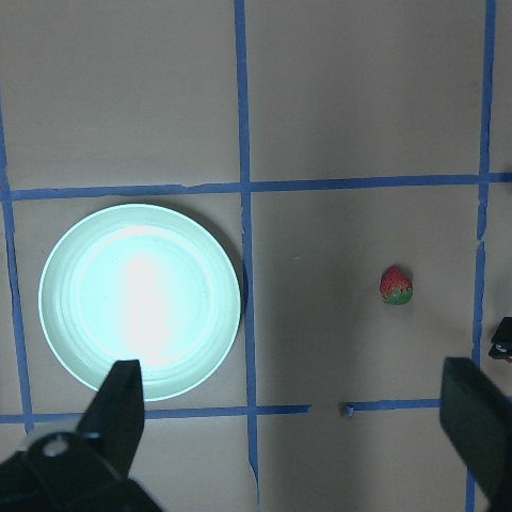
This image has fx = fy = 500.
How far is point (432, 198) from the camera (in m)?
0.499
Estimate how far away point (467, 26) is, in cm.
47.4
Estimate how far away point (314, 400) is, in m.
0.529
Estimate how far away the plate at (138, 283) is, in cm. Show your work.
Actual span ≈ 19.7 cm
Opposite edges: (41, 279), (237, 322)
Span in the image = √((237 - 41)² + (322 - 279)²) = 201 px
Depth = focal length × actual span / span in the image = 500 × 19.7 / 201 = 49.0 cm
